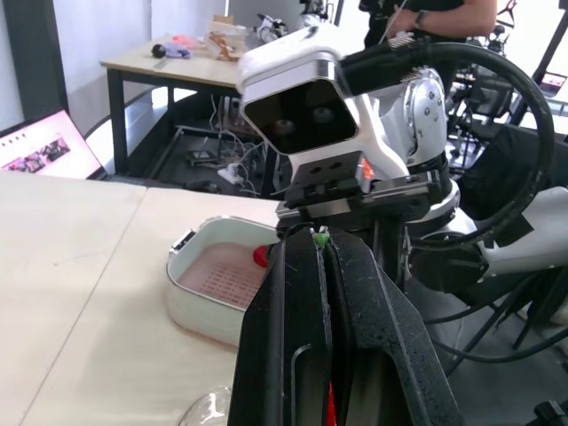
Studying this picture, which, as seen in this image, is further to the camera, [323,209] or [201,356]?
[201,356]

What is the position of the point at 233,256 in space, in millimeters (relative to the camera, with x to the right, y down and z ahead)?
(-68, 58, 467)

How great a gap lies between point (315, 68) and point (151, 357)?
1.089 feet

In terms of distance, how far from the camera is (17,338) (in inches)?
13.61

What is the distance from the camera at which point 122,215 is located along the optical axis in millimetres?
548

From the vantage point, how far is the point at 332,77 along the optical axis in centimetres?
13.2

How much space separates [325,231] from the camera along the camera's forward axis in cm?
8.7

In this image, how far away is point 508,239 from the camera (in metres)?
0.311

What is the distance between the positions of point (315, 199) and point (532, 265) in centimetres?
26.0

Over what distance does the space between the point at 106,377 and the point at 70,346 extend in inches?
2.18

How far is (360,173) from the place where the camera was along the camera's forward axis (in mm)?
159

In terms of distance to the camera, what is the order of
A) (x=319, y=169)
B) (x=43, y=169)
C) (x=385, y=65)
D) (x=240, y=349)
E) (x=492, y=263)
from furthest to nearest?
(x=43, y=169) → (x=492, y=263) → (x=319, y=169) → (x=385, y=65) → (x=240, y=349)

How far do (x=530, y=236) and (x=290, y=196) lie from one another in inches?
10.12

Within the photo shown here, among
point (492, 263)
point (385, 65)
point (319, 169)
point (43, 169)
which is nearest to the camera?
point (385, 65)

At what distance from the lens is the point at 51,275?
42.2cm

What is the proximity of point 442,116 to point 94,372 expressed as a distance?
38.2 cm

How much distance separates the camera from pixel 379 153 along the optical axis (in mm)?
169

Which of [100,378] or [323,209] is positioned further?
[100,378]

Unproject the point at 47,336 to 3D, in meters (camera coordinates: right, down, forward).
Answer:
(-0.243, 0.127, 0.353)

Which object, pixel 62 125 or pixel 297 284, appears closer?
pixel 297 284

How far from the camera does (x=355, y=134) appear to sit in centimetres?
15.6

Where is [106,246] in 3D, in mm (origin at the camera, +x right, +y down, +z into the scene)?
(-248, 47, 481)
